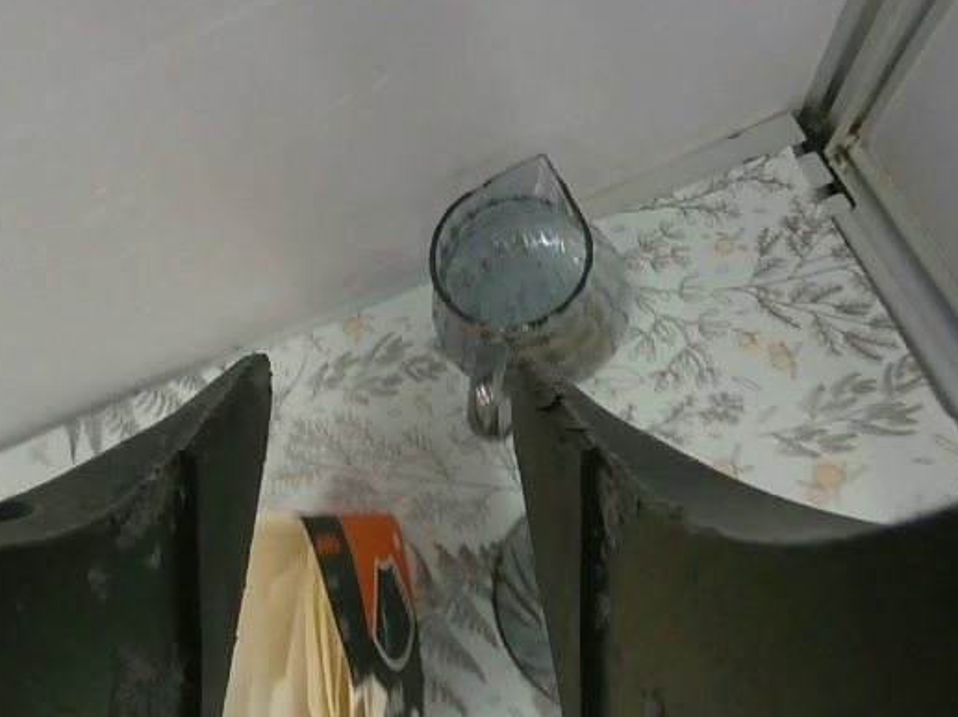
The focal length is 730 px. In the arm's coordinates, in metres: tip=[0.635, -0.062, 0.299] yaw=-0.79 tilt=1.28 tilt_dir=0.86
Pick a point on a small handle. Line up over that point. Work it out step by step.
Small handle: pixel (486, 389)
Where the gripper would land: (532, 499)
Gap right in the image ~ -0.011 m
Gap up in the image ~ 0.044 m
Image right, in the arm's axes = (cos(yaw), sin(yaw)) = (cos(-0.79), sin(-0.79)) = (0.704, -0.710)
Image up, in the arm's axes = (-sin(yaw), cos(yaw)) = (0.710, 0.704)
Move = gap right * image right + gap up * image up = -0.011 * (0.704, -0.710) + 0.044 * (0.710, 0.704) = (0.023, 0.039) m
New position = tip + move = (0.635, -0.062) + (0.023, 0.039) = (0.658, -0.023) m
Length of the move = sqrt(0.023**2 + 0.039**2) = 0.045 m
Lined up to begin with (within 0.02 m)? 0.045 >= 0.02, so no
